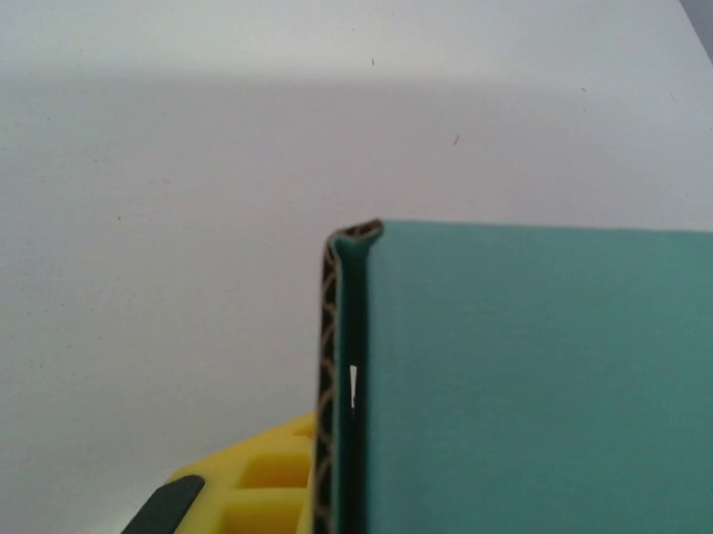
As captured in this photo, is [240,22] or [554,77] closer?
[240,22]

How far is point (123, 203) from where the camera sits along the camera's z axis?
14.2cm

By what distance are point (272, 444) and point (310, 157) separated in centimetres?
13.4

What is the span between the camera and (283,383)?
0.150m

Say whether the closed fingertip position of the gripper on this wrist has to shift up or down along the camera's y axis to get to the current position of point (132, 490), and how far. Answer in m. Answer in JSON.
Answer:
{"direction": "down", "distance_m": 0.027}

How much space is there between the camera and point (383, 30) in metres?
0.234

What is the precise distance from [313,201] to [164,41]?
8.4 centimetres

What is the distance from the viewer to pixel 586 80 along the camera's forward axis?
0.337 metres

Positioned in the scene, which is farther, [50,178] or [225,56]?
[225,56]

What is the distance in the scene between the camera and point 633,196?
316mm

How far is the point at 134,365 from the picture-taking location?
0.424 feet

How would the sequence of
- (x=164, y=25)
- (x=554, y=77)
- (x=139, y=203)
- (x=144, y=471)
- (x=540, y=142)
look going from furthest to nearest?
(x=554, y=77), (x=540, y=142), (x=164, y=25), (x=139, y=203), (x=144, y=471)

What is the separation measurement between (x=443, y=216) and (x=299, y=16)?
0.386 feet

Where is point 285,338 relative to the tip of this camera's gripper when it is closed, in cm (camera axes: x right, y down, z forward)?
(-2.6, -0.9, 6.2)

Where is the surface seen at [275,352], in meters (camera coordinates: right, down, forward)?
(-0.027, 0.030, 0.152)

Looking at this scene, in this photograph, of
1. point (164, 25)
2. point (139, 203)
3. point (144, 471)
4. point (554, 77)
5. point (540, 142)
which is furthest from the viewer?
point (554, 77)

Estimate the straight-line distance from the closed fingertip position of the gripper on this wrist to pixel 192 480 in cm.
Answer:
4.0

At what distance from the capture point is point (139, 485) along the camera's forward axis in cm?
12.1

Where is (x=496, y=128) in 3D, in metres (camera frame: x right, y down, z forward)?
(0.085, -0.082, 0.257)

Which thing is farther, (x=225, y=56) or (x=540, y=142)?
(x=540, y=142)

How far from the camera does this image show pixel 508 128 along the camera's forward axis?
0.263 m

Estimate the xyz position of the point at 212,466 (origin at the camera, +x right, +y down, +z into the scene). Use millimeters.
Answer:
(-22, 31, 67)

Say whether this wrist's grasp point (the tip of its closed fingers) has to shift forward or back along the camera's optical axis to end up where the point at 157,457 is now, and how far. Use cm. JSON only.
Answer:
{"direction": "forward", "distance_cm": 3.2}

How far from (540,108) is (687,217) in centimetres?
17.3

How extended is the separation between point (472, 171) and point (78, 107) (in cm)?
18.0

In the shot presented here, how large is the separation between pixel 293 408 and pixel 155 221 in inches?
3.08

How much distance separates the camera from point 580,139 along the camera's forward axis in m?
0.303
